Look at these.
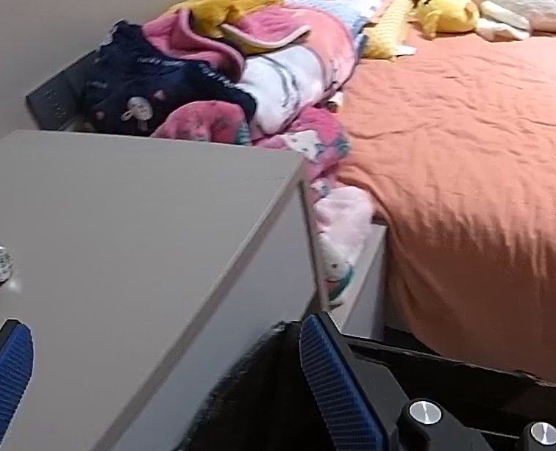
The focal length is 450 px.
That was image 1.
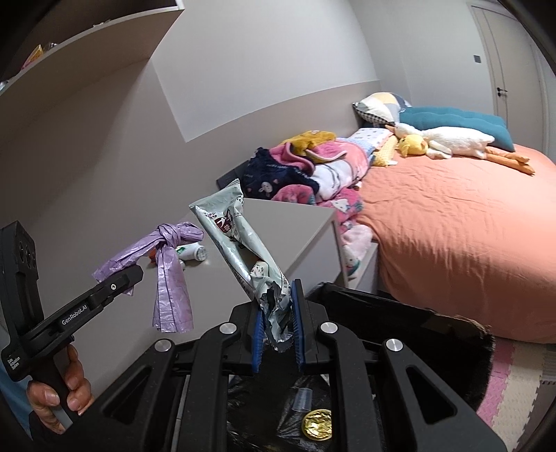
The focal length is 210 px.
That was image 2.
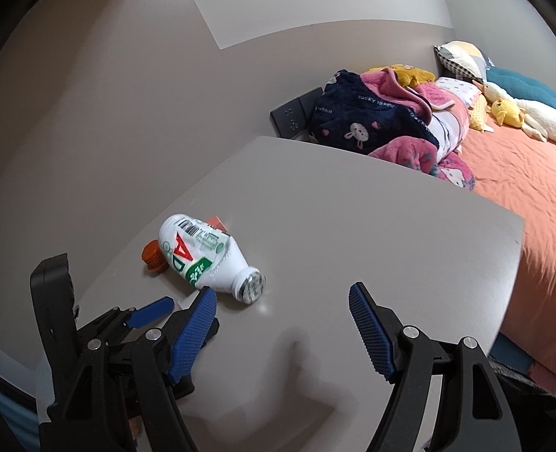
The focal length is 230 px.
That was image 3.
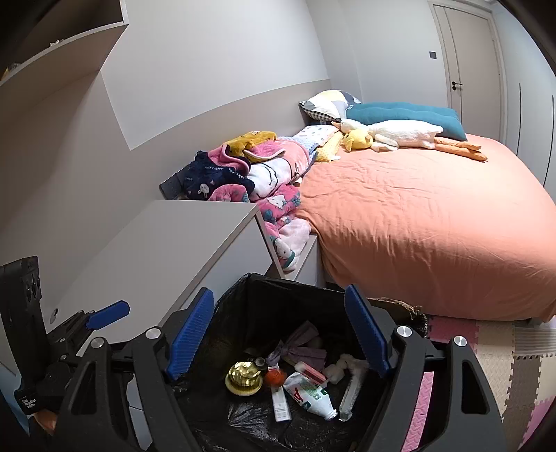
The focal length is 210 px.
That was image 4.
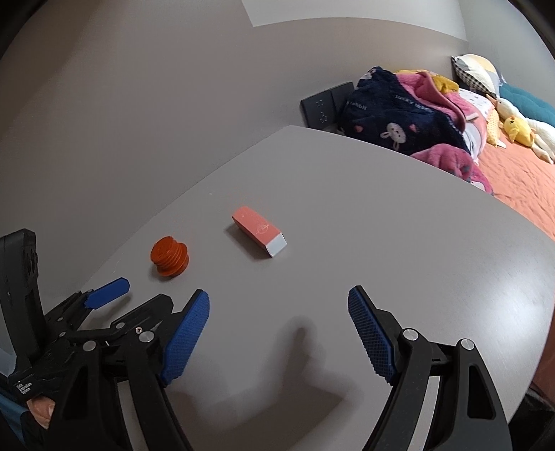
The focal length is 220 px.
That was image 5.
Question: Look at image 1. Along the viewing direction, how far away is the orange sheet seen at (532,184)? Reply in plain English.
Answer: Depth: 29.4 in.

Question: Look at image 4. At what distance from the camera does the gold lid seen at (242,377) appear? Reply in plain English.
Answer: About 15.2 in.

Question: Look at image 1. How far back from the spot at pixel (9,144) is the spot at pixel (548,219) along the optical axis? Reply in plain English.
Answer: Something like 4.0 in.

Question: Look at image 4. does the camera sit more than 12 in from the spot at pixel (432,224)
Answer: Yes

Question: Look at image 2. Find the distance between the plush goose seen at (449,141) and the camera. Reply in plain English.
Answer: Its depth is about 37.7 in.

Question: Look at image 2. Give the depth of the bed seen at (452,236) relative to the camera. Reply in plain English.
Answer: The camera is 23.3 in from the bed seen at (452,236).

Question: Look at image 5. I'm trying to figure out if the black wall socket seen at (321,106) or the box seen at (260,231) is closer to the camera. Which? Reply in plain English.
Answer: The box is in front.

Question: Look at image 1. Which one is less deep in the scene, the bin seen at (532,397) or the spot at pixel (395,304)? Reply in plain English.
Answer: Looks like the bin seen at (532,397).

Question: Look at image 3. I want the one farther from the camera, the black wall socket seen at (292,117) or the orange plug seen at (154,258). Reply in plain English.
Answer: The more distant is the black wall socket.

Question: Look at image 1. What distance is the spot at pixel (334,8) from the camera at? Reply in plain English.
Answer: It's about 47.8 in away.

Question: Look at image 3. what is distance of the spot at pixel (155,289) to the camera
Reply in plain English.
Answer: Roughly 10.3 in from the viewpoint.

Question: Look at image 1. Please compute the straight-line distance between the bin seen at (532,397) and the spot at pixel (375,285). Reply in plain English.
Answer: About 19.6 in apart.

